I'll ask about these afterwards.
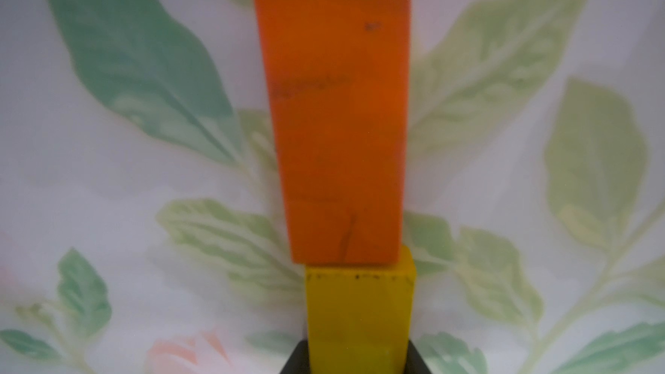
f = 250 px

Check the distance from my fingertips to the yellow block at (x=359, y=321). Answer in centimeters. Approx. 2.8 cm.
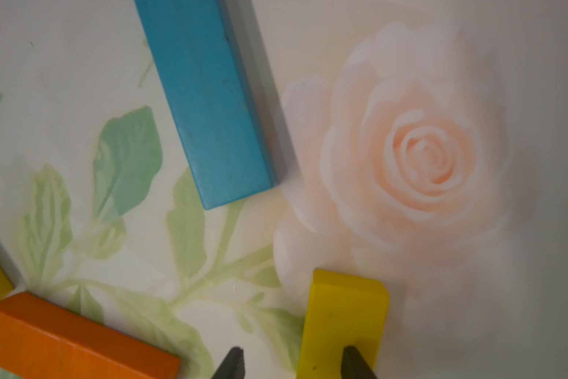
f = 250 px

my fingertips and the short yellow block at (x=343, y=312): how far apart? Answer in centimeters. Approx. 2.3 cm.
